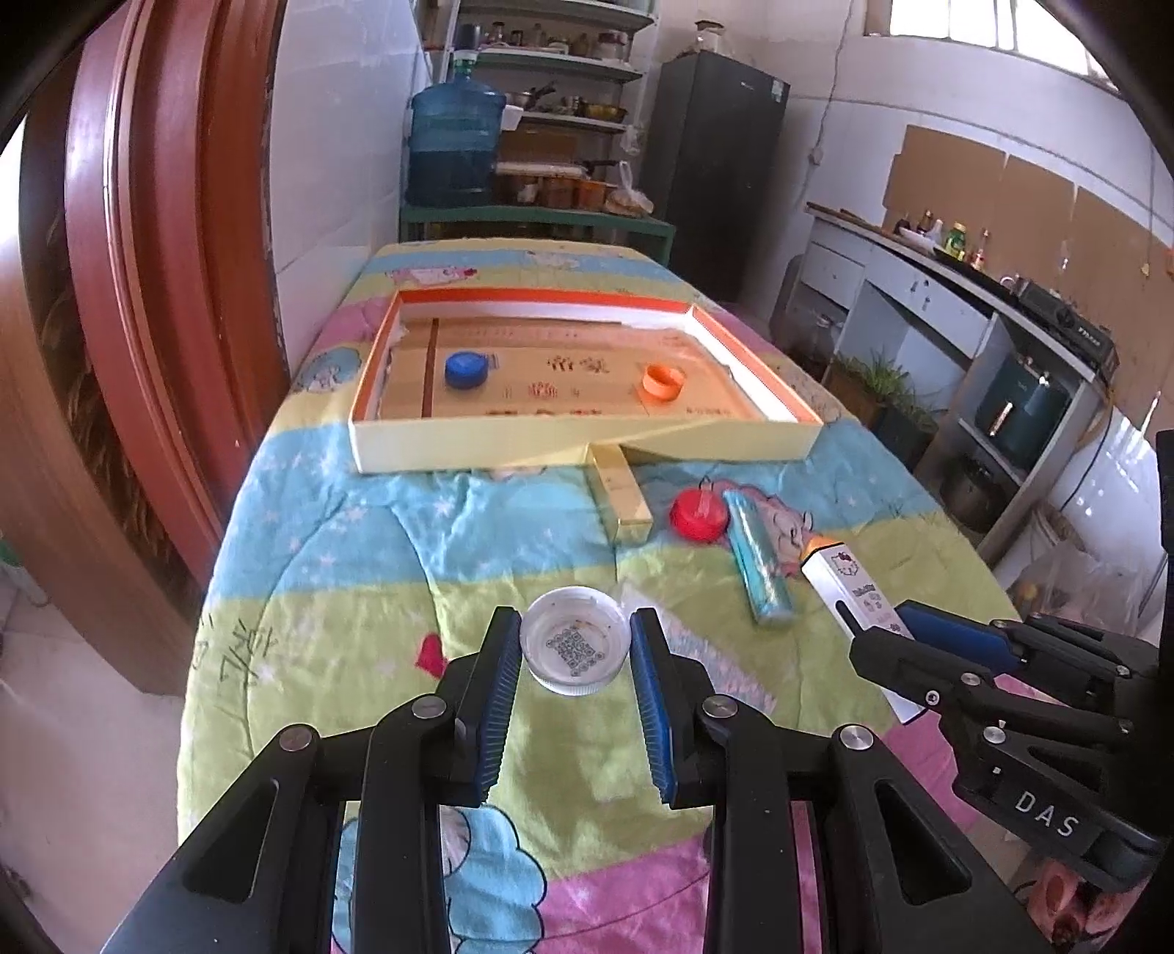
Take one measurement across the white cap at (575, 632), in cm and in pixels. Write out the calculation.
Physical span: about 3.0 cm
Endpoints: (575, 586), (575, 695)
Apparent span = 695 - 586 = 109 px
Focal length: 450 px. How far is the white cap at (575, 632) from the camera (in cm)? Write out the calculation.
Distance from the camera = focal length * physical span / apparent span = 450 * 3.0 / 109 = 12.4 cm
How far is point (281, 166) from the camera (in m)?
0.23
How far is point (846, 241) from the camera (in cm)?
116.2
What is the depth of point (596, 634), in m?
0.12
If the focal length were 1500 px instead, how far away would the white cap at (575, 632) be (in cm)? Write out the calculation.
Distance from the camera = focal length * physical span / apparent span = 1500 * 3.0 / 109 = 41.3 cm
